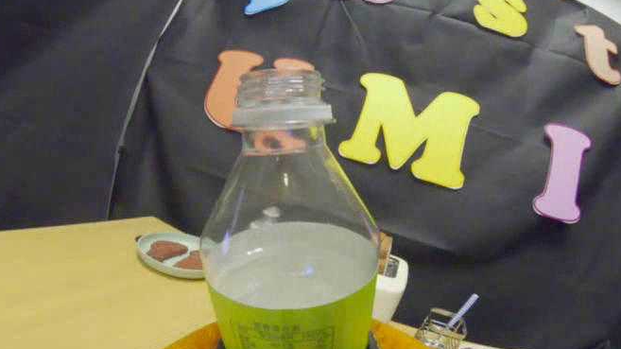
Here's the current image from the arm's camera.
| distance from camera to the point at x=91, y=107 | 31.3 inches |
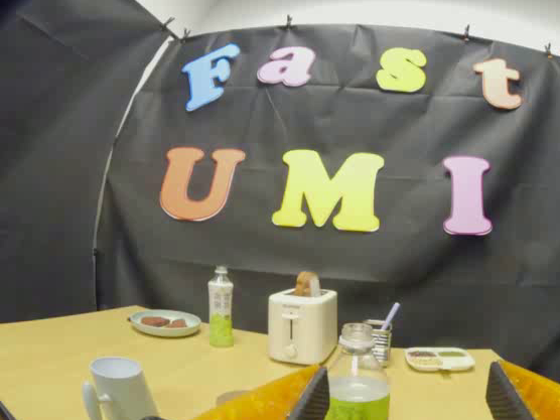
| distance from camera to the white toaster at x=303, y=325 | 25.3 inches |
